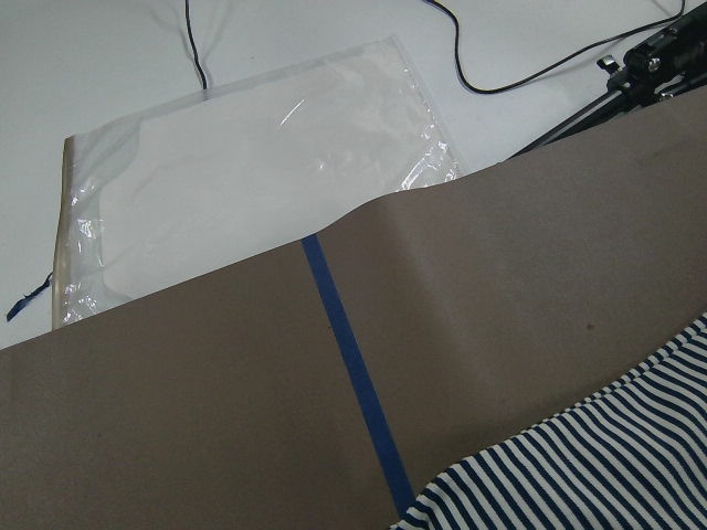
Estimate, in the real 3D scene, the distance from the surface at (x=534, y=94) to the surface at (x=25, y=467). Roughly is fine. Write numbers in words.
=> Four hundred ninety-two millimetres
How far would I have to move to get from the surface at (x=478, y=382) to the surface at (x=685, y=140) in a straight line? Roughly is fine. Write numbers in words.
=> Two hundred one millimetres
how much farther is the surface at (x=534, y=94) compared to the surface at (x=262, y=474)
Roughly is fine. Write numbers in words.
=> Two hundred thirty-two millimetres
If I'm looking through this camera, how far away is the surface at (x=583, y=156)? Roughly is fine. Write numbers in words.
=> Three hundred eighteen millimetres
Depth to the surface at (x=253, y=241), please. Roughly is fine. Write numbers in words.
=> Four hundred forty-nine millimetres
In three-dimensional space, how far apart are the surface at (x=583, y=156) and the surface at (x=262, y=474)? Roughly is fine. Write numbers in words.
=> Two hundred sixty-two millimetres
